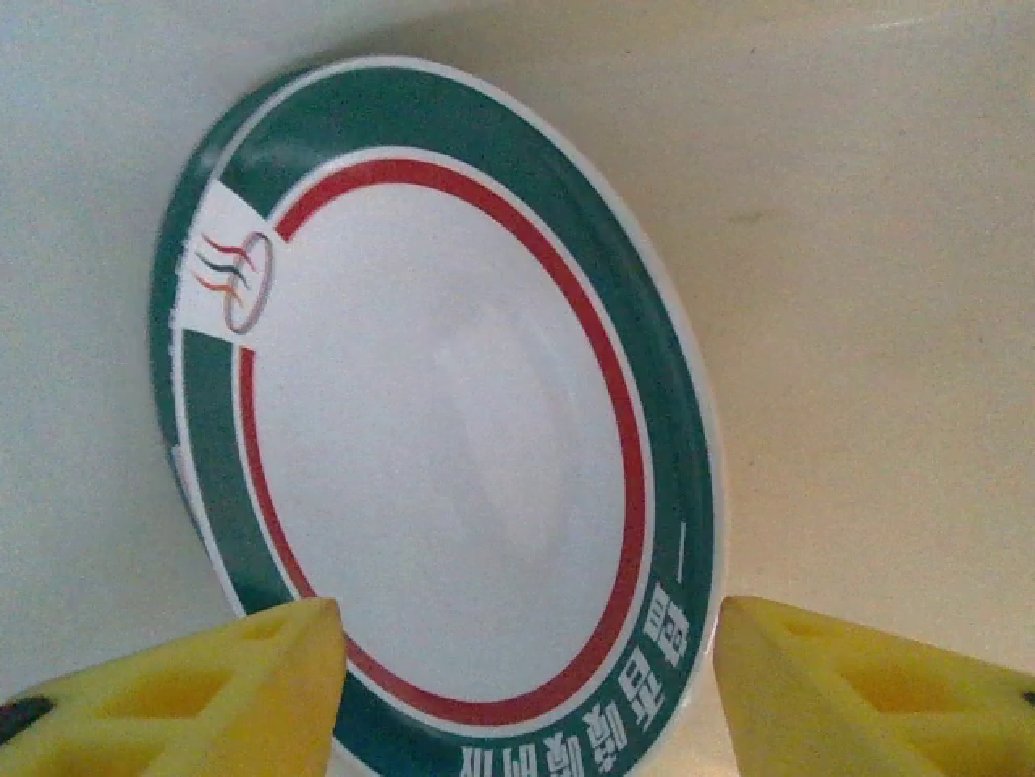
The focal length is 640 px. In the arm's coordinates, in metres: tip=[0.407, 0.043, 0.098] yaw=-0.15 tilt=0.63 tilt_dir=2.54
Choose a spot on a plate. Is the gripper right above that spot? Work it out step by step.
Plate: at (437, 405)
Spot straight below the gripper: (652, 523)
Gap right in the picture ≈ -0.067 m
Gap up in the picture ≈ 0.015 m
Picture right, in the arm's axes = (cos(yaw), sin(yaw)) = (cos(-0.15), sin(-0.15)) = (0.989, -0.149)
Picture up, in the arm's axes = (-sin(yaw), cos(yaw)) = (0.149, 0.989)
Move = gap right · picture right + gap up · picture up = -0.067 · (0.989, -0.149) + 0.015 · (0.149, 0.989) = (-0.064, 0.025) m
New position = tip + move = (0.407, 0.043) + (-0.064, 0.025) = (0.343, 0.068) m
Length of the move = √((-0.064)² + 0.025²) = 0.069 m
Lined up (within 0.02 m)? 0.069 ≥ 0.02, so no
